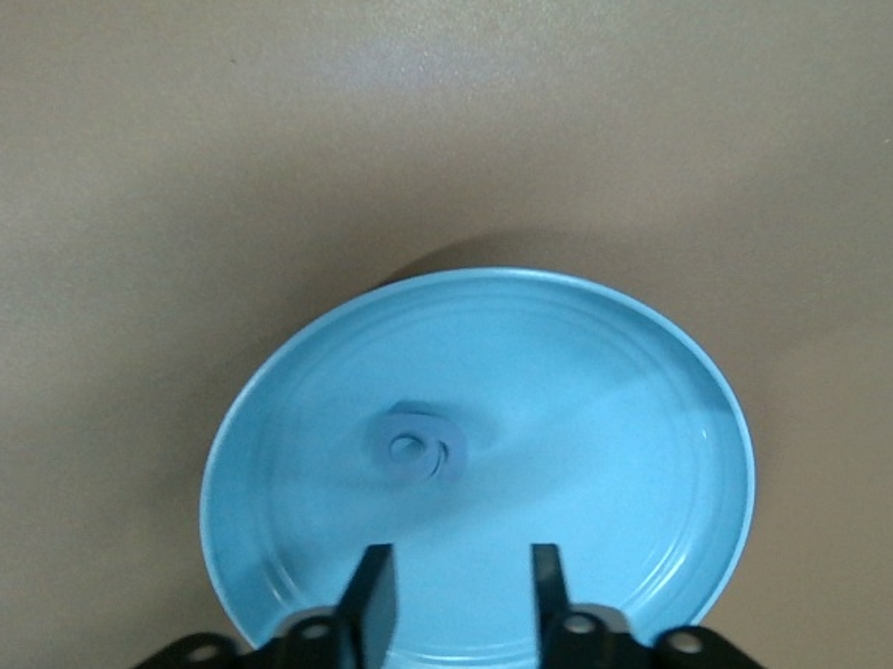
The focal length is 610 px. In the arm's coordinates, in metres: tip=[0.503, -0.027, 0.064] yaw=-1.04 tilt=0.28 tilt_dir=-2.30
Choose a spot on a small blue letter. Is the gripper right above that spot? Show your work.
Small blue letter: pixel (418, 445)
Where the gripper would land: (455, 452)
Gap right in the image ~ -0.013 m
Gap up in the image ~ 0.004 m
Image right, in the arm's axes = (cos(yaw), sin(yaw)) = (cos(-1.04), sin(-1.04)) = (0.506, -0.862)
Image up, in the arm's axes = (-sin(yaw), cos(yaw)) = (0.862, 0.506)
Move = gap right * image right + gap up * image up = -0.013 * (0.506, -0.862) + 0.004 * (0.862, 0.506) = (-0.003, 0.013) m
Target = tip + move = (0.503, -0.027) + (-0.003, 0.013) = (0.500, -0.014) m
Length of the move = sqrt((-0.003)**2 + 0.013**2) = 0.013 m
Lined up (within 0.02 m)? 0.013 < 0.02, so yes
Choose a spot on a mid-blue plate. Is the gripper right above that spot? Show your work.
Mid-blue plate: pixel (686, 367)
Where the gripper would land: (455, 452)
Gap right in the image ~ 0.082 m
Gap up in the image ~ 0.033 m
Image right, in the arm's axes = (cos(yaw), sin(yaw)) = (cos(-1.04), sin(-1.04)) = (0.506, -0.862)
Image up, in the arm's axes = (-sin(yaw), cos(yaw)) = (0.862, 0.506)
Move = gap right * image right + gap up * image up = 0.082 * (0.506, -0.862) + 0.033 * (0.862, 0.506) = (0.070, -0.054) m
Target = tip + move = (0.503, -0.027) + (0.070, -0.054) = (0.573, -0.081) m
Length of the move = sqrt(0.070**2 + (-0.054)**2) = 0.088 m
Lined up (within 0.02 m)? 0.088 >= 0.02, so no
